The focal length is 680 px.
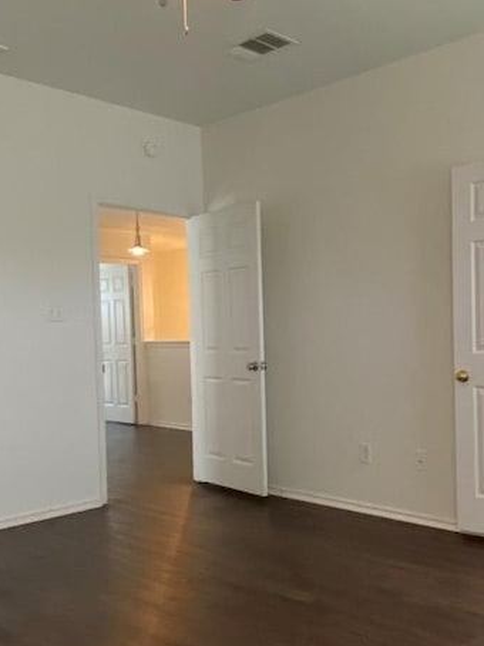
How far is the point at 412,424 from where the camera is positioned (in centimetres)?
429

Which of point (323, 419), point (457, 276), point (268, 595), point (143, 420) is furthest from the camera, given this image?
point (143, 420)

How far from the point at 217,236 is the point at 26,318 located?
1.57 meters

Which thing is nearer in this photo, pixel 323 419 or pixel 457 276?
pixel 457 276

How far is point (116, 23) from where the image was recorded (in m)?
3.87

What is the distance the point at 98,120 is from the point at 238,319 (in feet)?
5.83

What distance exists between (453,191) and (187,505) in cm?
285

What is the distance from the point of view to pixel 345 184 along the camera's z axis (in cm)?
471

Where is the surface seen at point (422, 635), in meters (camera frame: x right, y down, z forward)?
(0.72, 1.26, 2.61)

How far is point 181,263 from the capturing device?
1002cm

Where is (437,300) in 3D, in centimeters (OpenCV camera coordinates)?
(123, -14, 415)

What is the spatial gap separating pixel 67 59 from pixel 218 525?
10.1 ft

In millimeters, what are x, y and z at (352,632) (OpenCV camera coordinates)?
(452, 1268, 2683)

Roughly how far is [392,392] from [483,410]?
2.37ft

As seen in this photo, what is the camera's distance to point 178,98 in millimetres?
5130

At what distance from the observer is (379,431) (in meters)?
4.49

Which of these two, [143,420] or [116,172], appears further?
[143,420]

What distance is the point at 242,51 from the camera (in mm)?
4247

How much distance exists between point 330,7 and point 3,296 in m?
2.73

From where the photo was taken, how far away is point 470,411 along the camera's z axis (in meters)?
3.87

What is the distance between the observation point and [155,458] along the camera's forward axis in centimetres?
693

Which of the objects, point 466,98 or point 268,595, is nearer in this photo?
point 268,595

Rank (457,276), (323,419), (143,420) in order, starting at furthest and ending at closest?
(143,420), (323,419), (457,276)
